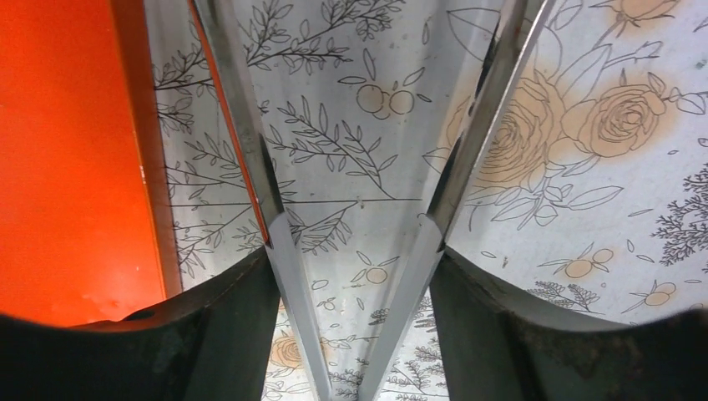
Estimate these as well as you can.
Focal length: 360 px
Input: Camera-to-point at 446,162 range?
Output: roughly 13.2 cm
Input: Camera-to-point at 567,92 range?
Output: roughly 11.9 cm
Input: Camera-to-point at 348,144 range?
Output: roughly 12.8 cm
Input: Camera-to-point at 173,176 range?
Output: roughly 13.3 cm
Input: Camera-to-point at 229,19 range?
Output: roughly 10.7 cm
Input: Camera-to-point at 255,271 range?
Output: roughly 11.1 cm
